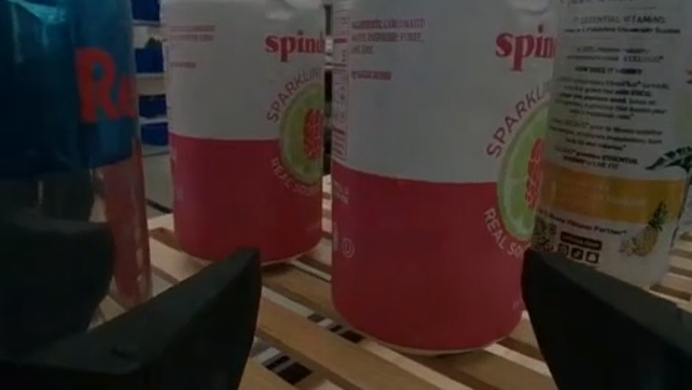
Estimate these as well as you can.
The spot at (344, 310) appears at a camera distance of 156 mm.
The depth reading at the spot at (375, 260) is 141 mm.
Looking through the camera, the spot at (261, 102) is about 179 mm away.
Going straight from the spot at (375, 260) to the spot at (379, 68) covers 55 mm.
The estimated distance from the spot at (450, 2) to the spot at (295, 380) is 108 mm.
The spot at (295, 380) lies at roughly 135 mm from the camera.
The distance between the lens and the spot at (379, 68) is 123 mm.
